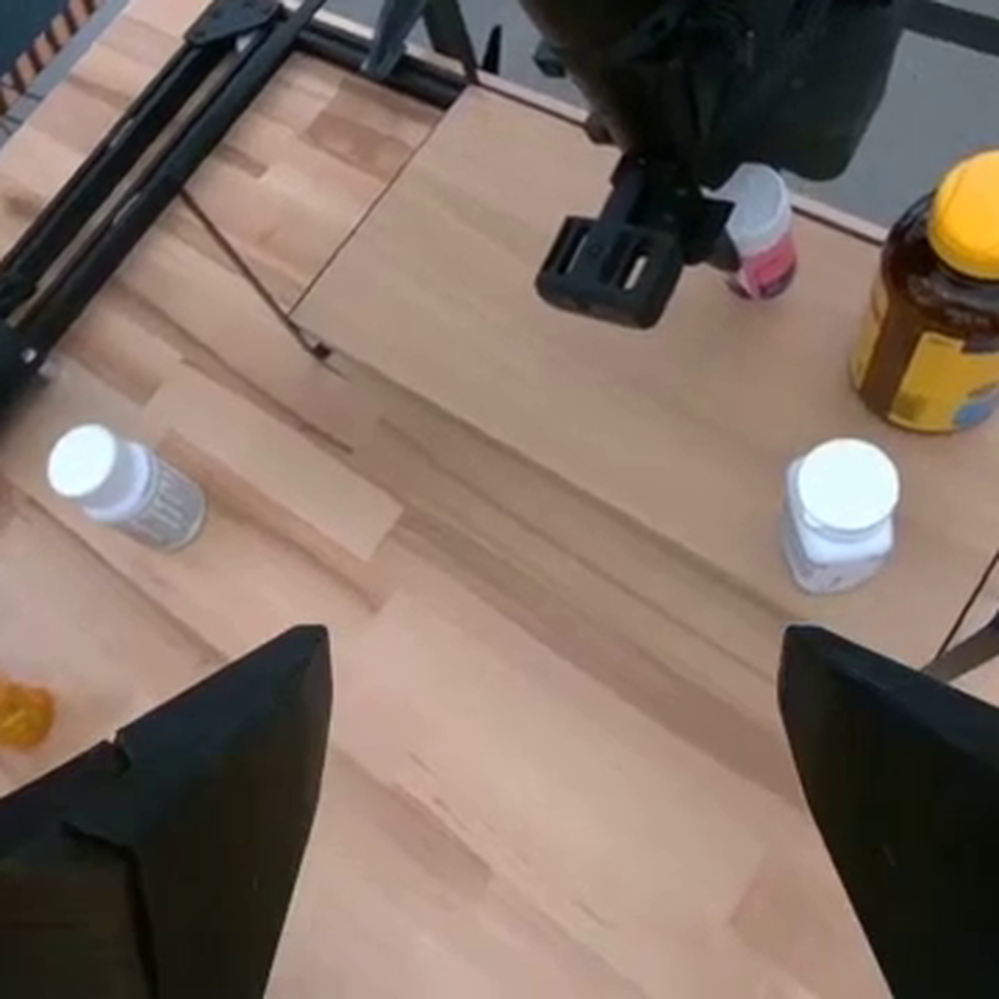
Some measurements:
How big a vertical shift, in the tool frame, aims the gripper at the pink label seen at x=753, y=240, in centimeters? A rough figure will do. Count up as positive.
2
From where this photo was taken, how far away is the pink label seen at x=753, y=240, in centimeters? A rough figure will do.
43
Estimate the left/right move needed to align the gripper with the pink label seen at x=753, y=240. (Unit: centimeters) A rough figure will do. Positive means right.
12
